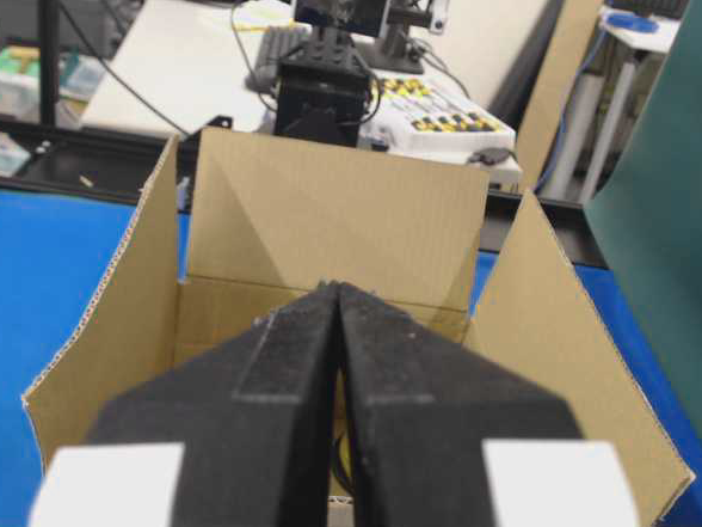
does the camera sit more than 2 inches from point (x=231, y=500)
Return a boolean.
True

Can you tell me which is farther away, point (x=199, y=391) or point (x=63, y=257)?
point (x=63, y=257)

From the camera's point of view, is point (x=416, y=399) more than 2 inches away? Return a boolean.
True

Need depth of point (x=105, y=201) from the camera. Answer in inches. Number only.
30.3

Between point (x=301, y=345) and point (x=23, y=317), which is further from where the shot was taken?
point (x=23, y=317)

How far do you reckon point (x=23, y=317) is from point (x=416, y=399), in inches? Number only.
21.8

